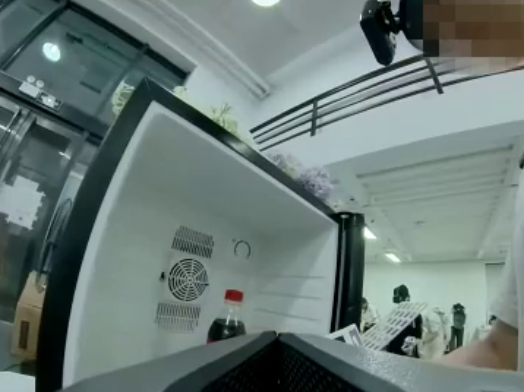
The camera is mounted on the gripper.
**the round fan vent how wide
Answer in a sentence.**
It measures about 0.076 meters.

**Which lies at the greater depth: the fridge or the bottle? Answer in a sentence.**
The more distant is the fridge.

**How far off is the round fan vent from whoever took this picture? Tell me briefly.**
About 0.392 meters from the camera.

